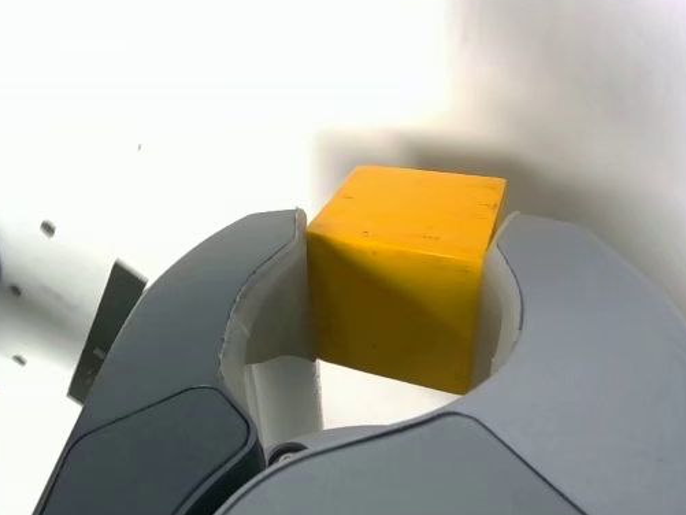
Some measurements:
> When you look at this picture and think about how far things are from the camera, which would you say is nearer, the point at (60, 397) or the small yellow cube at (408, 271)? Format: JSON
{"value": "small yellow cube at (408, 271)"}
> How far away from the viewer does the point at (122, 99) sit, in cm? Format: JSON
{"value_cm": 21.7}
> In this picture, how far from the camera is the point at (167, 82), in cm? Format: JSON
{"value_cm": 20.8}
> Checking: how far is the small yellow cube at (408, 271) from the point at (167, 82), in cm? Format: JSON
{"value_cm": 14.6}
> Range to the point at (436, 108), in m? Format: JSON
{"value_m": 0.184}
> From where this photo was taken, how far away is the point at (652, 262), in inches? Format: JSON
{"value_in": 7.5}
